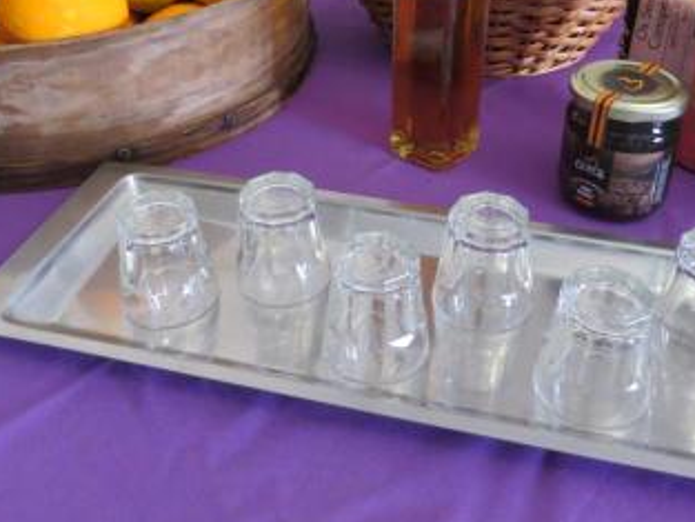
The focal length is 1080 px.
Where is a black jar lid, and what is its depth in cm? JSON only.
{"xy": [629, 92], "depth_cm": 59.0}
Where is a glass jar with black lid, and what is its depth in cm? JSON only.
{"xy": [620, 138], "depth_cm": 59.0}
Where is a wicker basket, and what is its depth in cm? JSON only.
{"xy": [516, 1], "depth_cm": 69.3}
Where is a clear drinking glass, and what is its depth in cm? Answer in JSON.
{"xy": [598, 352], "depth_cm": 50.4}
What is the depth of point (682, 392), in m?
0.521
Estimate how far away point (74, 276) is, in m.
0.595
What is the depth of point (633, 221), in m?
0.623
